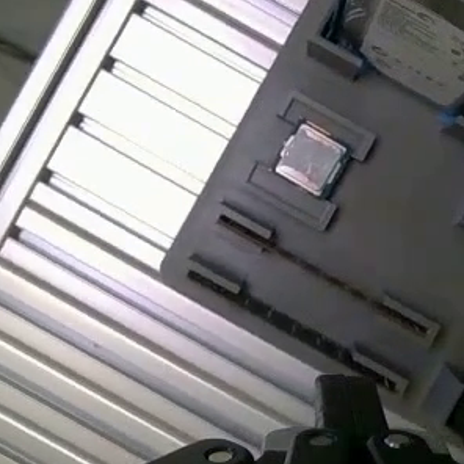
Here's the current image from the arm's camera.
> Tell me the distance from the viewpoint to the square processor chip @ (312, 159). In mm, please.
359
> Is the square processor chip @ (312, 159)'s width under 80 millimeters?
Yes
